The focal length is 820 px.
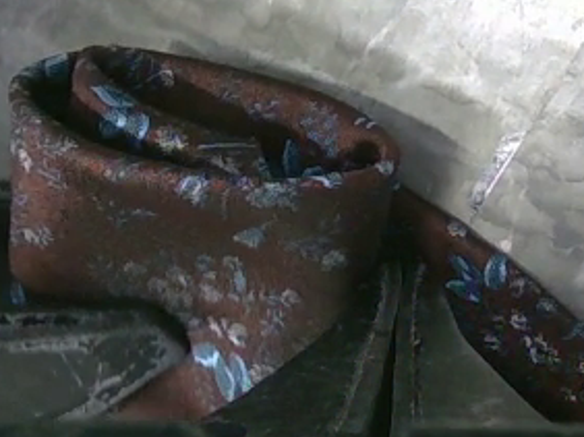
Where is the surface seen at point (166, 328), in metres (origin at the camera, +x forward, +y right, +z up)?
(0.142, -0.020, -0.018)

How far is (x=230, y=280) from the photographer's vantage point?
5.27 inches

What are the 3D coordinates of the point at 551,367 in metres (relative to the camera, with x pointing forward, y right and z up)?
(0.136, 0.045, -0.026)

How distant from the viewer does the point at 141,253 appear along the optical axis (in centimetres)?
13.7

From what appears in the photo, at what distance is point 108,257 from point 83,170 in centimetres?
1.7

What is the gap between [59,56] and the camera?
14.6 cm

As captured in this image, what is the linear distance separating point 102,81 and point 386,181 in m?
0.05

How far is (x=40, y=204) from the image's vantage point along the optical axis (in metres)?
0.14

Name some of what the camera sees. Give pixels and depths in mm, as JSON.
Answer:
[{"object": "roll", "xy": [189, 210], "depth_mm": 127}, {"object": "flat strip", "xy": [549, 326], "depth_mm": 135}]

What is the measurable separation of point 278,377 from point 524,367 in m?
0.06

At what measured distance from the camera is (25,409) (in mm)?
143

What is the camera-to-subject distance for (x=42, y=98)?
14.3 cm

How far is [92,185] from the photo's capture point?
131mm

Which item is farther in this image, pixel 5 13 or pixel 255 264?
pixel 5 13

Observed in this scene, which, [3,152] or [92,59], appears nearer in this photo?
[92,59]

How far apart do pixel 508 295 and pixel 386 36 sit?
0.159 feet

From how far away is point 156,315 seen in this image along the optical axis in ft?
0.47
